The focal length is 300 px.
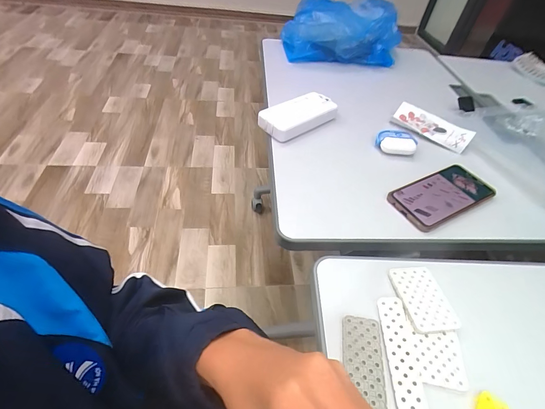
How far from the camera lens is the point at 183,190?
4.212 feet

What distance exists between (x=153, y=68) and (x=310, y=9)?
4.884ft

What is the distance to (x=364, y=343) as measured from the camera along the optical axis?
294 millimetres

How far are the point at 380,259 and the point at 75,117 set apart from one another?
1730mm

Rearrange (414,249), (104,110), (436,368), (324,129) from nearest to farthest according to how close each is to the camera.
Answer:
1. (436,368)
2. (414,249)
3. (324,129)
4. (104,110)

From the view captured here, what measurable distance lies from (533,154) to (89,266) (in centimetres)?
69.9

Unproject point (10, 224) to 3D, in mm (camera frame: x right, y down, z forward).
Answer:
(-185, 14, 211)

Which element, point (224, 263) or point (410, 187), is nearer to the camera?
point (410, 187)

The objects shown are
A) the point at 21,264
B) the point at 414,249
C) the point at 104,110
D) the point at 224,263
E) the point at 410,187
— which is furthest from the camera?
the point at 104,110

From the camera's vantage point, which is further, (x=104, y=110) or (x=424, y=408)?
(x=104, y=110)

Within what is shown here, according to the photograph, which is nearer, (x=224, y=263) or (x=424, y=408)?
(x=424, y=408)

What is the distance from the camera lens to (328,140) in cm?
52.6

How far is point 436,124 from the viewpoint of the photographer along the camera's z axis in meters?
0.545

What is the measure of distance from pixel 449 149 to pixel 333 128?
0.205 meters

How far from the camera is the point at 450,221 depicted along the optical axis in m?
0.410

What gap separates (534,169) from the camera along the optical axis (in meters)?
0.501

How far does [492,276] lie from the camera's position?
0.364 meters

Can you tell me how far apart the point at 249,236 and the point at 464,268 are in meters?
0.844

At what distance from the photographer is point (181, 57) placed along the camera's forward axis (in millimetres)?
1859

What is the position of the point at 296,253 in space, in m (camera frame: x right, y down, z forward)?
(0.086, 0.177, 1.087)

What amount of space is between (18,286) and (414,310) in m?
0.345

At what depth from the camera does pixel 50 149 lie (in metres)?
1.352

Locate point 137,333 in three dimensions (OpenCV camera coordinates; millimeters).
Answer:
(-118, 112, 260)
